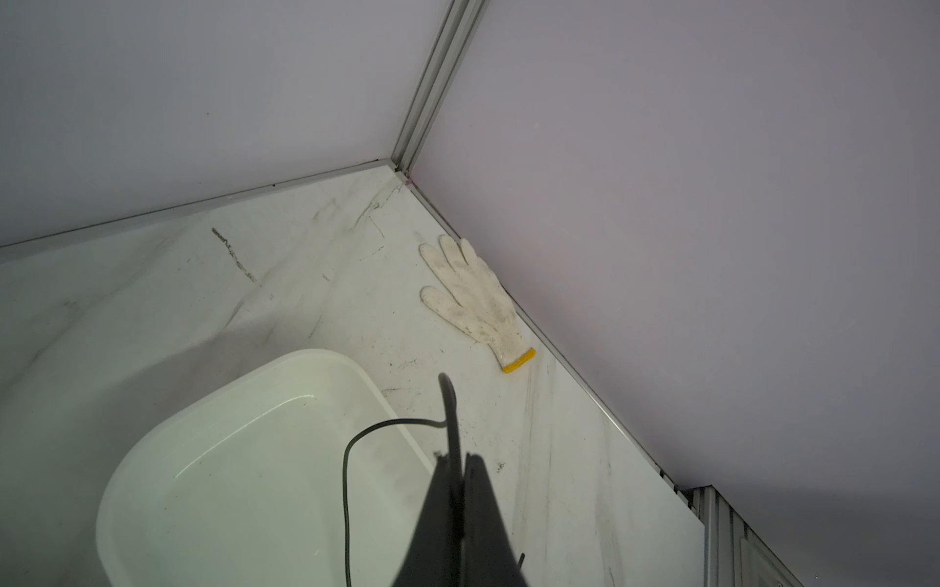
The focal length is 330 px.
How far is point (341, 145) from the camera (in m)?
0.48
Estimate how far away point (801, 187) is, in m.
0.34
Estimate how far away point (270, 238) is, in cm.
37.0
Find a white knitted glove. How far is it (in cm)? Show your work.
Location: (481, 312)
Endpoints: (422, 244), (521, 364)
Size in pixels = sqrt((521 - 422)^2 + (364 - 244)^2) = 156 px
Real size ≈ 21.3 cm
Depth = focal length * real size / size in pixels = 330 * 21.3 / 156 = 45.1 cm
